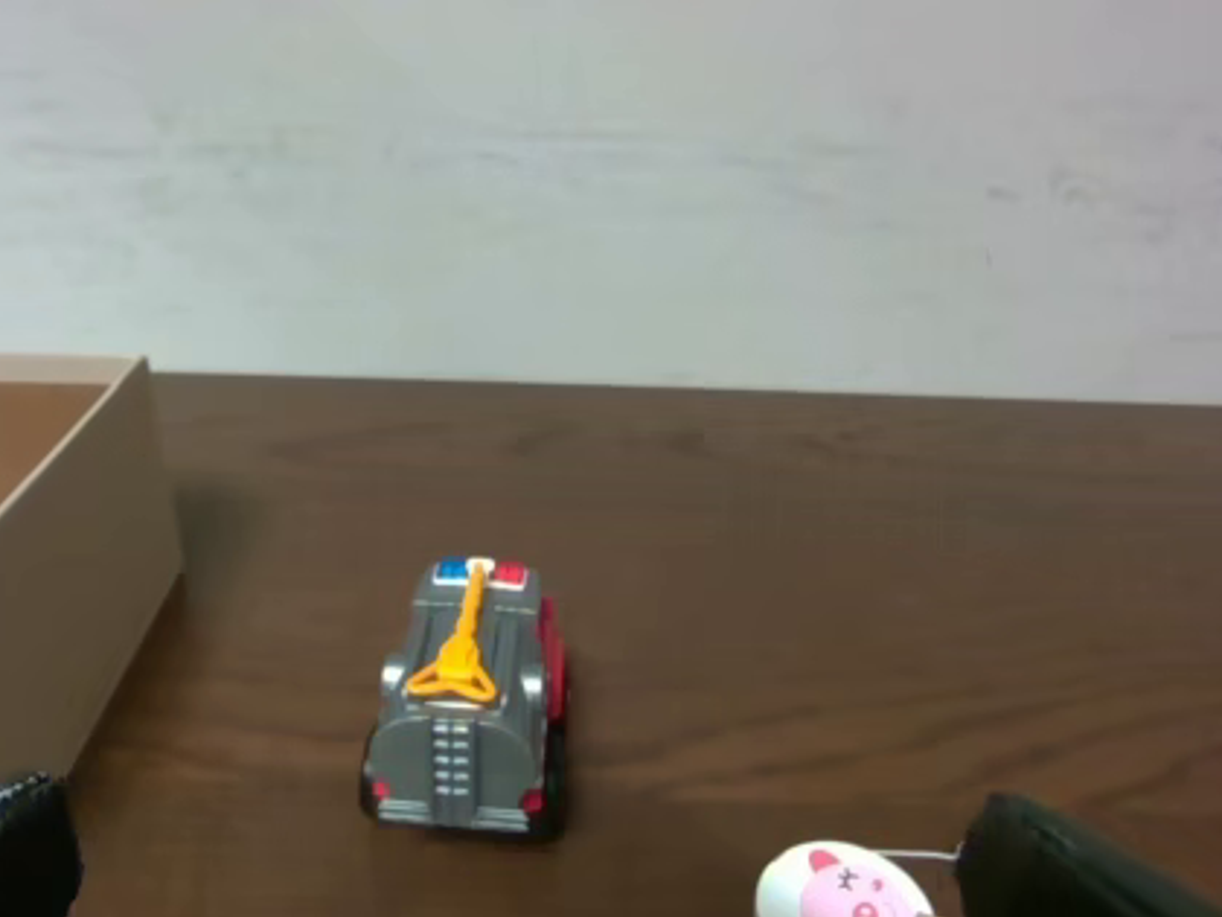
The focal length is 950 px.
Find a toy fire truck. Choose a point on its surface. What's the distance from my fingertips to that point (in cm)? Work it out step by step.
Where the fingertips would meet: at (507, 858), depth ≈ 9.5 cm
Toy fire truck: at (464, 758), depth ≈ 28.2 cm
Forward = object depth − fingertip depth = 28.2 − 9.5 = 18.7 cm
Right of the fingertips ≈ -1.3 cm
Down from the fingertips ≈ 3.9 cm
Distance = √(forward² + right² + down²) = √(18.7² + (-1.3)² + 3.9²) = 19.1 cm
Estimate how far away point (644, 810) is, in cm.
31.5
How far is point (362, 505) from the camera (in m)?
0.484
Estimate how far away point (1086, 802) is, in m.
0.320
